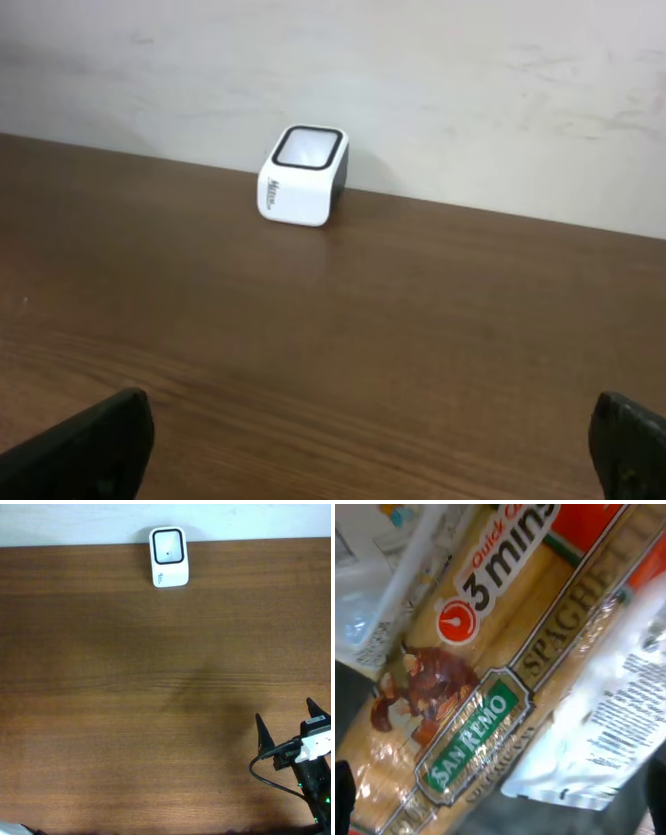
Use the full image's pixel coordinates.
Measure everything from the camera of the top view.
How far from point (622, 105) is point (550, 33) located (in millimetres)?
120

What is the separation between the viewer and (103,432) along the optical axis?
0.082m

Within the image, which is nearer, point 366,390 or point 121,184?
point 366,390

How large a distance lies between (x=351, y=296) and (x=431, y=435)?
164 mm

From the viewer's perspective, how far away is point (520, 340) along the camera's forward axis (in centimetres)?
37.5

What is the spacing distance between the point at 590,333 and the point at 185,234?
43.2 cm

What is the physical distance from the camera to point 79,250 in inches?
19.33

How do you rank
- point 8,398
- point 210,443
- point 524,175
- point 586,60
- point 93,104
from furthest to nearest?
1. point 93,104
2. point 524,175
3. point 586,60
4. point 8,398
5. point 210,443

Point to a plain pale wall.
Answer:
(485, 83)

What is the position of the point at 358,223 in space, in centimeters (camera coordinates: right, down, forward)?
(3.4, -3.4, 56.3)

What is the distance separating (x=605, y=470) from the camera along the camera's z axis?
3.33 inches

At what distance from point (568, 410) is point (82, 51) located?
793mm

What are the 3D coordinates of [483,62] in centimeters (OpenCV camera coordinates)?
(18.2, -22.5, 52.7)

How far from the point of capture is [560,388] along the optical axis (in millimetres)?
327

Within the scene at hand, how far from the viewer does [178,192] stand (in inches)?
24.81

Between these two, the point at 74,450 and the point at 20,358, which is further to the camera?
the point at 20,358

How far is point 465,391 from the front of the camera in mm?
326

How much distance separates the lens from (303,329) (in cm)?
38.5
